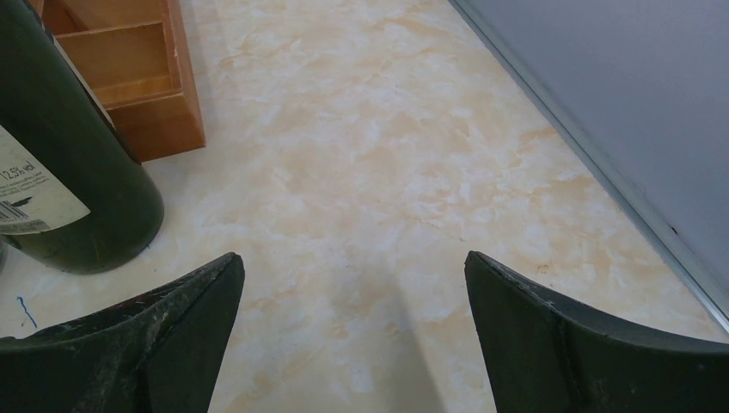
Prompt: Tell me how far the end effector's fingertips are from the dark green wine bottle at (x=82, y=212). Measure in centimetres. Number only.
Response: 13.6

